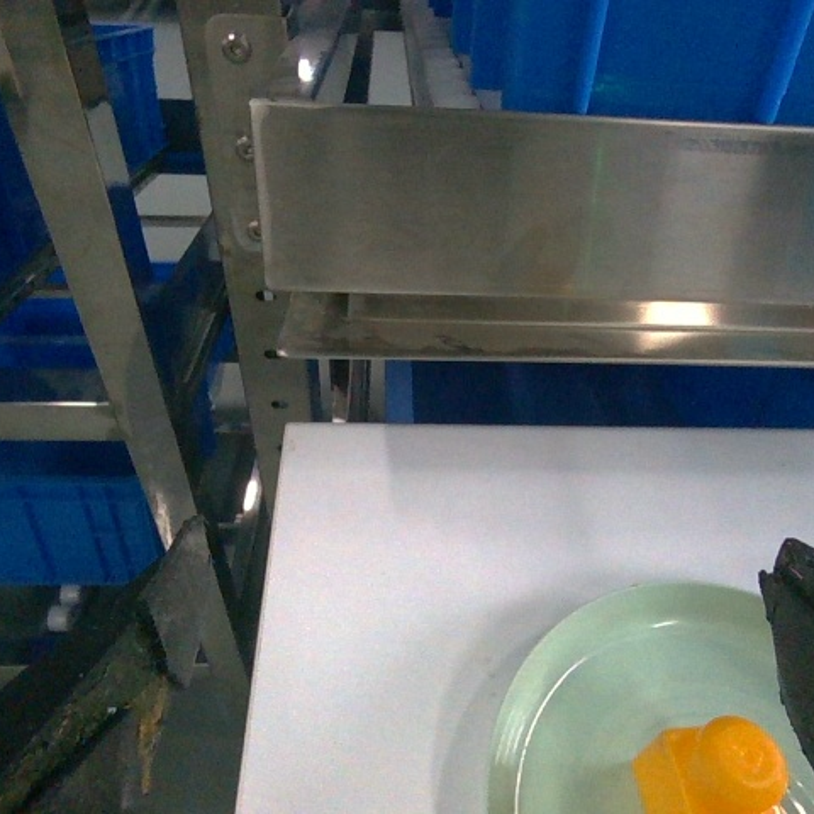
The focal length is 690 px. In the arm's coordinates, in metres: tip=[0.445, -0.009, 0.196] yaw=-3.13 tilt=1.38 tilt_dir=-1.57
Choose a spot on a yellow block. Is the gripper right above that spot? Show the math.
Yellow block: pixel (711, 774)
Going straight down, the gripper lands: below the picture
Error right in the picture ≈ 0.081 m
Error up in the picture ≈ 0.020 m
Picture right, in the arm's axes = (cos(yaw), sin(yaw)) = (cos(-3.13), sin(-3.13)) = (-1.000, -0.012)
Picture up, in the arm's axes = (-sin(yaw), cos(yaw)) = (0.012, -1.000)
Move = error right × picture right + error up × picture up = 0.081 × (-1.000, -0.012) + 0.020 × (0.012, -1.000) = (-0.081, -0.021) m
New position = tip + move = (0.445, -0.009) + (-0.081, -0.021) = (0.364, -0.030) m
Length of the move = √((-0.081)² + (-0.021)²) = 0.084 m
Lined up (within 0.02 m)? 0.084 ≥ 0.02, so no
